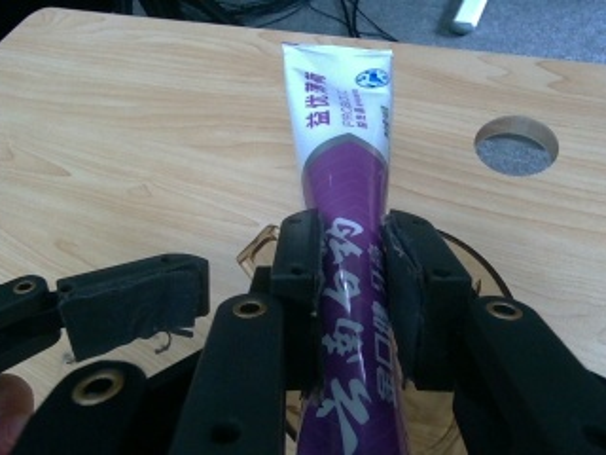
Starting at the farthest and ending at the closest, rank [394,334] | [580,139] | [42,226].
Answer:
[42,226] → [580,139] → [394,334]

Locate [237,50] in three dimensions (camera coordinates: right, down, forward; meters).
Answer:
(-0.059, -0.161, 0.374)

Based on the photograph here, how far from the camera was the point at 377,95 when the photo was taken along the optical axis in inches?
5.33

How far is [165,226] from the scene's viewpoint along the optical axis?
290mm

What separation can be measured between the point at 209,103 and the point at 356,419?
32.1 centimetres

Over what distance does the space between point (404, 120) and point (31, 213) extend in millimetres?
294

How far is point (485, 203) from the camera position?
0.25 m

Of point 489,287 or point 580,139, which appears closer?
point 489,287

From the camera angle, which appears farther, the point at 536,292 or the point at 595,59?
the point at 595,59

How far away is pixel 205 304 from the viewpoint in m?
0.13

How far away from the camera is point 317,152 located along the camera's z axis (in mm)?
111

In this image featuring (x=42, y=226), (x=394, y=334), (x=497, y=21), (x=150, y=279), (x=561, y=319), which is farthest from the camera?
(x=497, y=21)

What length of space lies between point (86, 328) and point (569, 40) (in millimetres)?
1363

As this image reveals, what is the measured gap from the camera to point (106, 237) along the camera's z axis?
0.30 meters

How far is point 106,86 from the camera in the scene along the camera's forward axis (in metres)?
0.39

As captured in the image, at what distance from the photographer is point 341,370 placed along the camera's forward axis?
74 mm

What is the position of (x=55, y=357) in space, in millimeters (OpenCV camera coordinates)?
(-152, 80, 256)

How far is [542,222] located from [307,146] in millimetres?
180

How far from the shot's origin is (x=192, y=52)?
38.8 centimetres

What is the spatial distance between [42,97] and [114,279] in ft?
1.24

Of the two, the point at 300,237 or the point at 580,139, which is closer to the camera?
the point at 300,237

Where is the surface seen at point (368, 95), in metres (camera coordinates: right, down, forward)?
(0.022, -0.043, 0.134)

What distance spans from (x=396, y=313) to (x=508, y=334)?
25mm
